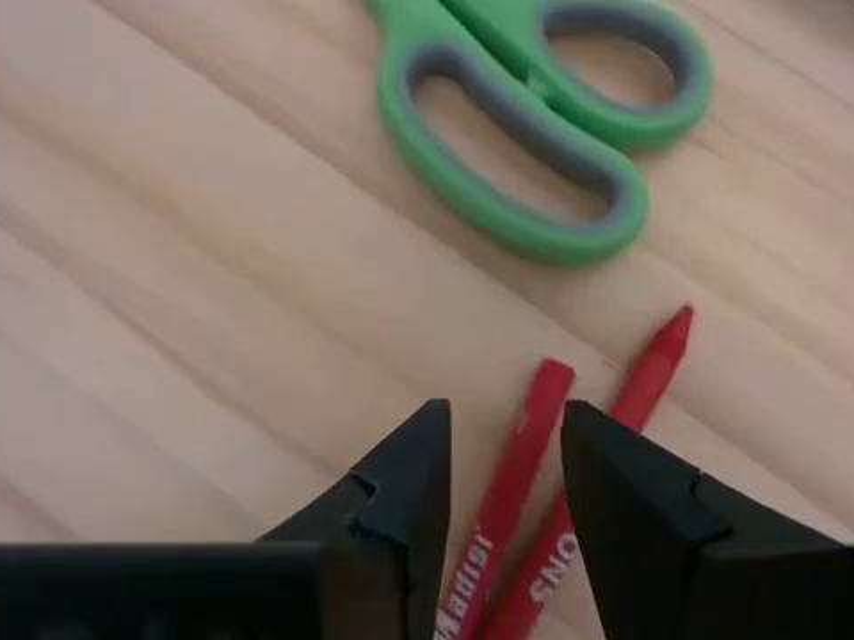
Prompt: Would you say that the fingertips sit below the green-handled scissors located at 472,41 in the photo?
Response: Yes.

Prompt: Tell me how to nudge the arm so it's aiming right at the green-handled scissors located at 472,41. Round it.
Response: You'd go 0.01 m to the left and 0.07 m up.

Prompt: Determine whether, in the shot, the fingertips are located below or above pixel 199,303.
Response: In the shot, the fingertips are below pixel 199,303.

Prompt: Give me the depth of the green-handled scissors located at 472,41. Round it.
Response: Estimated at 0.14 m.

